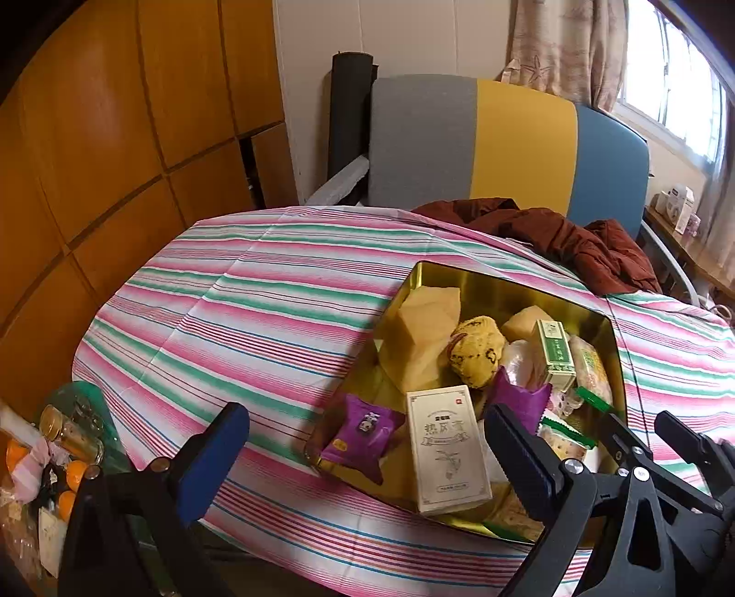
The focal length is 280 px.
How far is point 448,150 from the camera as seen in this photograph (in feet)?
2.629

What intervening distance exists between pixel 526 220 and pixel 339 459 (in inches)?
20.15

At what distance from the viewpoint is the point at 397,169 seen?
89.8cm

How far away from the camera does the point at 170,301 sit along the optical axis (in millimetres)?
416

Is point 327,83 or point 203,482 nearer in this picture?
point 203,482

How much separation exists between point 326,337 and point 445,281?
16.5cm

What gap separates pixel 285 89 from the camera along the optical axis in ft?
3.170

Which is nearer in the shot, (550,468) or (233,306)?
(550,468)

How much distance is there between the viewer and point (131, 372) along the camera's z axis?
1.018 feet

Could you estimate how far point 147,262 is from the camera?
1.760ft

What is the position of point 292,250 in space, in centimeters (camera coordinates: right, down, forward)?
(-13.1, -12.8, 48.6)

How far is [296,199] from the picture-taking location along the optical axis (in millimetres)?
1388

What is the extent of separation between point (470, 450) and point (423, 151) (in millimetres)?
949

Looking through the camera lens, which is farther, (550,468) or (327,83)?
(327,83)

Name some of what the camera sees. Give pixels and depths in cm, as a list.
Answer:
- gold tin (514,284): 30.7 cm
- white box (445,454): 17.8 cm

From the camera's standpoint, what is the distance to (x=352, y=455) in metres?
0.215

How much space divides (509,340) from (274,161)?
1.245 meters

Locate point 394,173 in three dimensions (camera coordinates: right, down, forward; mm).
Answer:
(105, -529, 909)
